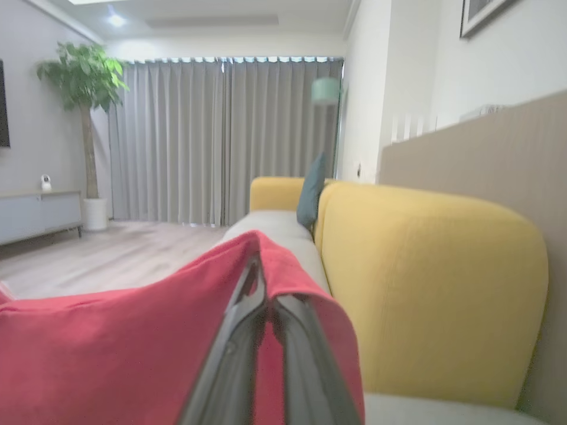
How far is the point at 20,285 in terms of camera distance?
162.4 cm

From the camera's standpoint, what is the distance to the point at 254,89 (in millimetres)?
3709

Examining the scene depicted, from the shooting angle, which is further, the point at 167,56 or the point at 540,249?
the point at 167,56

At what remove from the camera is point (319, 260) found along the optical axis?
4.286ft

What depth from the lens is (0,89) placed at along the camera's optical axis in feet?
7.37

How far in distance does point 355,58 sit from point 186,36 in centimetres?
215.4

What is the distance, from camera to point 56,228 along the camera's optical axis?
2527 millimetres

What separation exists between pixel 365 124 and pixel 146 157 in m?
2.94

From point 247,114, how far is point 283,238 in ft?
8.40

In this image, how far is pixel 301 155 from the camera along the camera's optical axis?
12.317 feet

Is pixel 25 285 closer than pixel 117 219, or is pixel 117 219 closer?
pixel 25 285

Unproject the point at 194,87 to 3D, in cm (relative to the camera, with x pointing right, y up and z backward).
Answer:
(-112.7, 158.3, -373.5)

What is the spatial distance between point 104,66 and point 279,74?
194.5cm

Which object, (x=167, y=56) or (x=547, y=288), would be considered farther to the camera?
(x=167, y=56)

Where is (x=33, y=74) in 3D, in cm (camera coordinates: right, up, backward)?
(-237.9, 132.5, -266.8)

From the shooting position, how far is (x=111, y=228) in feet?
11.06

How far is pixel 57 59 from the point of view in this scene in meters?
2.94

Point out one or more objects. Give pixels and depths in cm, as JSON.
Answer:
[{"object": "teal pillow", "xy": [311, 189], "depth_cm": 188.1}, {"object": "yellow backrest", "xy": [432, 283], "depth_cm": 51.0}, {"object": "plant", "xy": [81, 77], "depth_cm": 286.6}]
